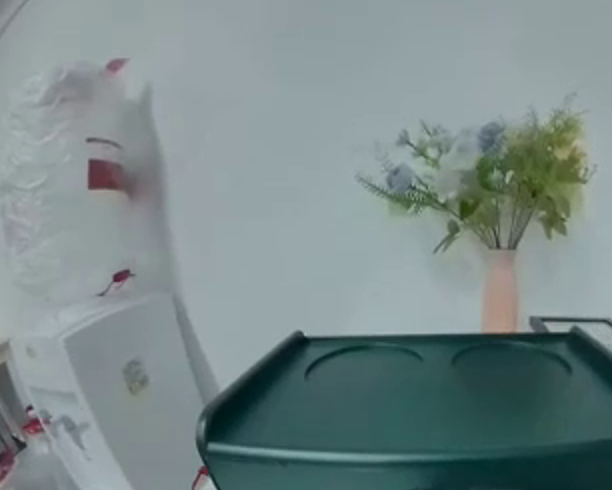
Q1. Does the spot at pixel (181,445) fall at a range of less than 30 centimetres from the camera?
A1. No.

